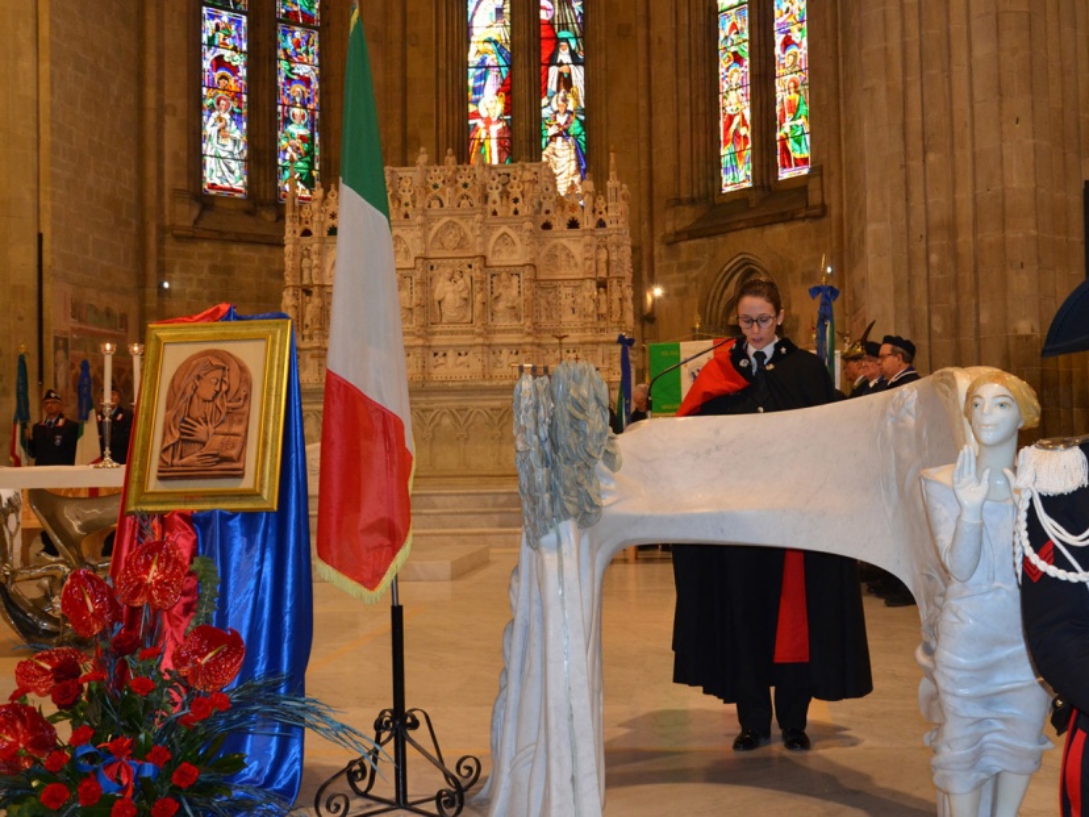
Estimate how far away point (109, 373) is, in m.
6.336
